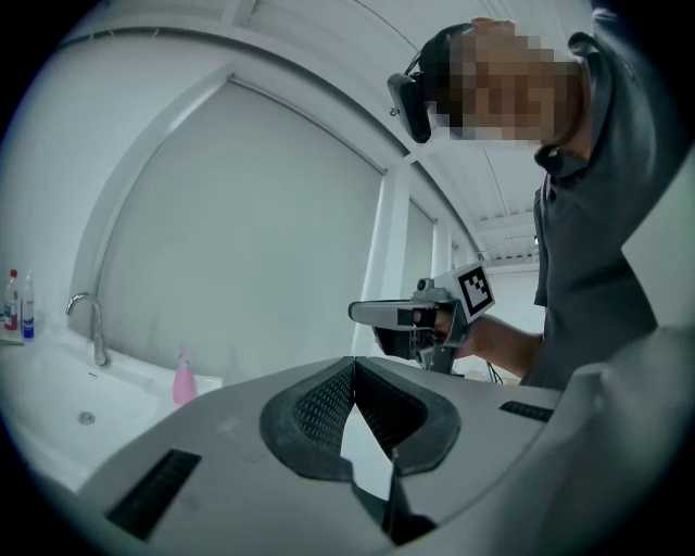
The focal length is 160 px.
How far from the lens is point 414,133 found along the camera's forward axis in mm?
1044

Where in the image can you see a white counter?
(66, 401)

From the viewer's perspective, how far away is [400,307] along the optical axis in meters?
0.193

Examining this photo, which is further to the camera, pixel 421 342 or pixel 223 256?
pixel 223 256

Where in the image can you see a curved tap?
(100, 349)

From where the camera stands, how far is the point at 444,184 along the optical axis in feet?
4.946

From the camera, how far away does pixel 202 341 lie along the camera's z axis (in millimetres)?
599

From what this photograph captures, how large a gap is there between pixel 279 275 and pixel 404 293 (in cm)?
112.4

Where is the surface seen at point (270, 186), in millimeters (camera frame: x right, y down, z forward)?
(-444, -521, 811)

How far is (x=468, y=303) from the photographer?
0.603ft

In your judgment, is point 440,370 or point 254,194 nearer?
point 440,370

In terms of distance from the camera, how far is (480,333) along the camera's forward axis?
199 millimetres

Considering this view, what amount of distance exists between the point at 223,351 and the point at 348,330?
2.475 feet

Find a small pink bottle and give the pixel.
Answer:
(185, 378)

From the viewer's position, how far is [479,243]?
95.31 inches

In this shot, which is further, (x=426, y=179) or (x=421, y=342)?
(x=426, y=179)

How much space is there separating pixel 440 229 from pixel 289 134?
1.928 meters

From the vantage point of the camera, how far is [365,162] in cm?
126.0

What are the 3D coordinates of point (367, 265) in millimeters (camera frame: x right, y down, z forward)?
(139, -91, 1220)

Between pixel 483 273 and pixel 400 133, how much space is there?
58.65 inches
